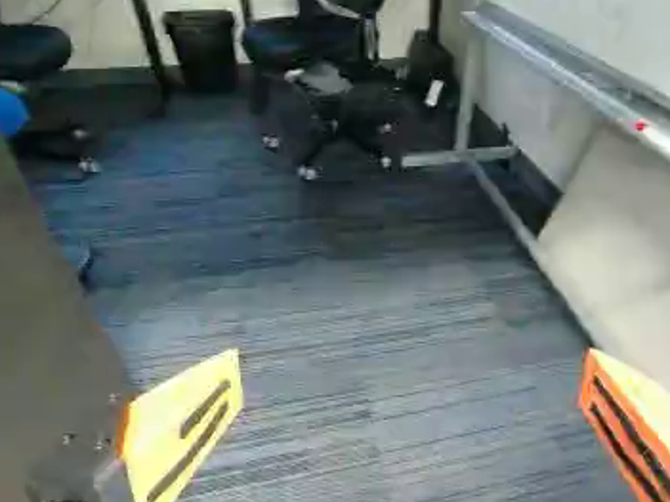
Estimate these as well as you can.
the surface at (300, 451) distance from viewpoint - 106 cm
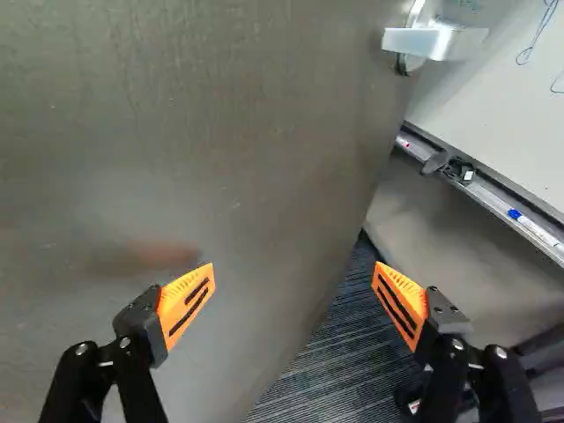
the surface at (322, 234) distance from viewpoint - 34 cm
